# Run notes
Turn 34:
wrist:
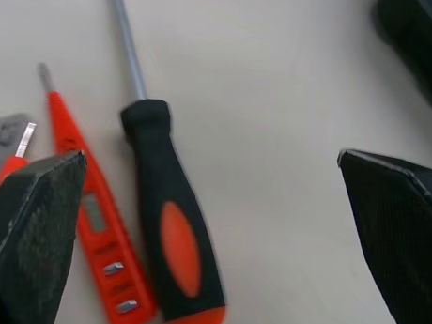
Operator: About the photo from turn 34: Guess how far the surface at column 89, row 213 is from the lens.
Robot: 15.6 centimetres
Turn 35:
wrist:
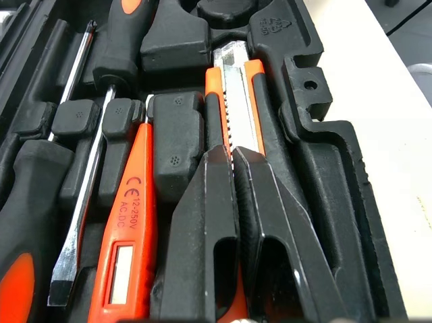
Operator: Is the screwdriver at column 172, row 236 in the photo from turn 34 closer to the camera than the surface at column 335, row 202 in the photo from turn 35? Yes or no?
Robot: No
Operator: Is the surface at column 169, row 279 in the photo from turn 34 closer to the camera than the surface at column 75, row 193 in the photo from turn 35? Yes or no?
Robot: No
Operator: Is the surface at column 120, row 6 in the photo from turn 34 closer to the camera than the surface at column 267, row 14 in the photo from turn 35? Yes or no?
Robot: No
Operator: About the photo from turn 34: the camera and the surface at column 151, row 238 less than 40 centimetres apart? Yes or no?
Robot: Yes
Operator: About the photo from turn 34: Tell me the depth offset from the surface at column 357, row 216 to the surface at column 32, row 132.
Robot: 8.1 centimetres
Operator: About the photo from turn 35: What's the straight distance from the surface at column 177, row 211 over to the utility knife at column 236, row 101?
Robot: 6.5 centimetres
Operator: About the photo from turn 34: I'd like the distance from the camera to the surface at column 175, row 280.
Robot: 14.2 centimetres
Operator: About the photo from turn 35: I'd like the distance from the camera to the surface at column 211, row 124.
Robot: 11.0 centimetres
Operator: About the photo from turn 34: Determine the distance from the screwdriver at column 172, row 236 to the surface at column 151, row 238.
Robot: 0.9 centimetres
